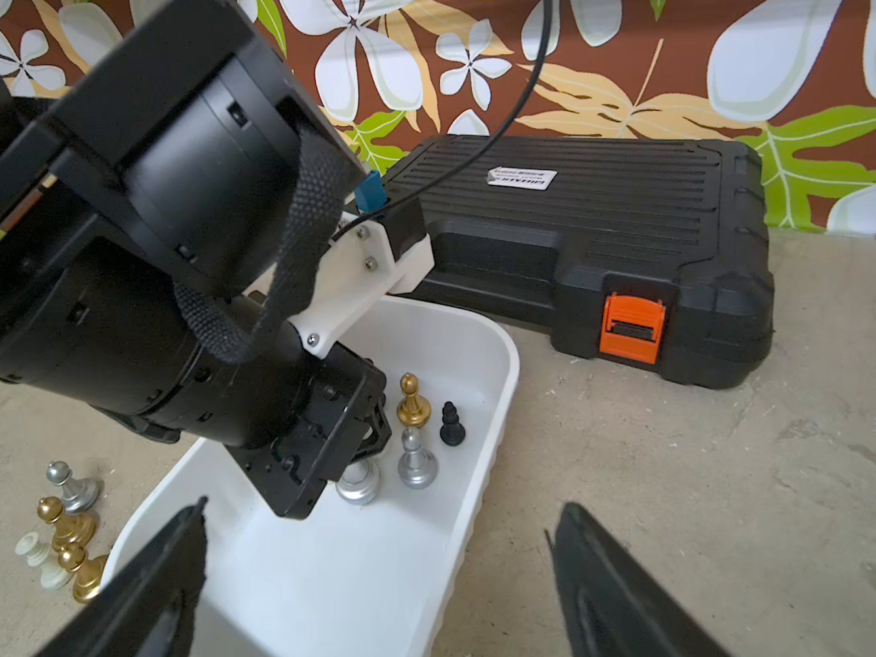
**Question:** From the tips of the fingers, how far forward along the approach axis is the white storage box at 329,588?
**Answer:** about 88mm

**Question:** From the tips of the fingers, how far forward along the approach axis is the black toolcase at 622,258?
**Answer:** about 228mm

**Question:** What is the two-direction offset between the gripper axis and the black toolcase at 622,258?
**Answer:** right: 174mm / down: 42mm

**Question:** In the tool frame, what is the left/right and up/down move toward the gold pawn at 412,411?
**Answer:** right: 24mm / down: 137mm

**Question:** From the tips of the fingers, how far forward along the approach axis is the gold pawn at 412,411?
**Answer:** about 184mm

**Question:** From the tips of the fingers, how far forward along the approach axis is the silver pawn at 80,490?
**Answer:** about 159mm

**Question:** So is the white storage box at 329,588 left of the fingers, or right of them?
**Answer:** left

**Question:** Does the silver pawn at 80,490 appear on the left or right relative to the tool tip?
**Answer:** left

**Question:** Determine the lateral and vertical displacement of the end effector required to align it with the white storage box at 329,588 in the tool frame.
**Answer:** left: 28mm / down: 170mm

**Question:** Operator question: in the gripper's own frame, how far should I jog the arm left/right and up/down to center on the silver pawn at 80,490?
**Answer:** left: 217mm / down: 185mm

